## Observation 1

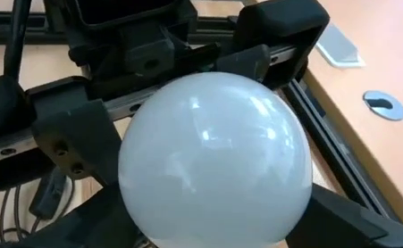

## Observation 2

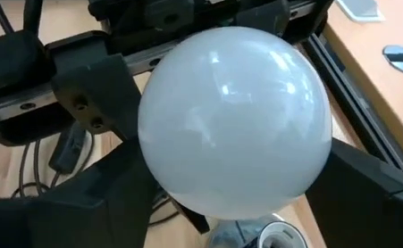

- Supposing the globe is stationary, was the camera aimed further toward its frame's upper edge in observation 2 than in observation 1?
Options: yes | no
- no
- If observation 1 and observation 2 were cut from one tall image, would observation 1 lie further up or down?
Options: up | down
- up
